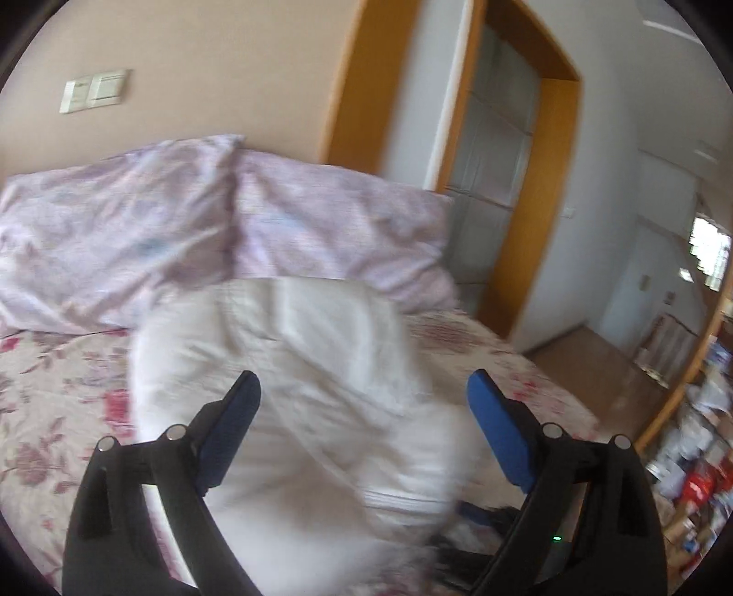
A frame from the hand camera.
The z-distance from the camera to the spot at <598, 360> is 83.5 inches.
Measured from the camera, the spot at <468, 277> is 62.7 inches away.
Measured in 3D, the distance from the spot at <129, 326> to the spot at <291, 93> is 22.9 inches.
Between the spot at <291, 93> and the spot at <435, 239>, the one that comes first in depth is the spot at <291, 93>.
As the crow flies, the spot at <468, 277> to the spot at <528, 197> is 24.4 inches.
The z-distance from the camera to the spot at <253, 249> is 19.3 inches.
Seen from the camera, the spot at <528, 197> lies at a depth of 54.2 inches.
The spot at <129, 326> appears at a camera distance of 14.4 inches.
